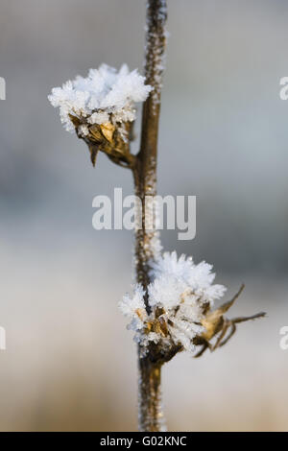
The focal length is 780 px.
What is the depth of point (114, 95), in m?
0.108
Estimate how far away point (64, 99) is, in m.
0.106
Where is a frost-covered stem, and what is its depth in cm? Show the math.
Pixel: (150, 396)
Edges: (148, 358), (151, 431)
Apparent size = sqrt((151 - 148)^2 + (431 - 358)^2) = 73 px
Actual size: about 1.1 cm
Distance from the camera = focal length * actual size / apparent size = 780 * 1.1 / 73 = 11.8 cm
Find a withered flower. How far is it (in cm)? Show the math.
Pixel: (103, 109)
Edges: (93, 69), (116, 163)
Apparent size = sqrt((116 - 93)^2 + (163 - 69)^2) = 97 px
Actual size: about 1.4 cm
Distance from the camera = focal length * actual size / apparent size = 780 * 1.4 / 97 = 11.3 cm
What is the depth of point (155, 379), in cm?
12.0
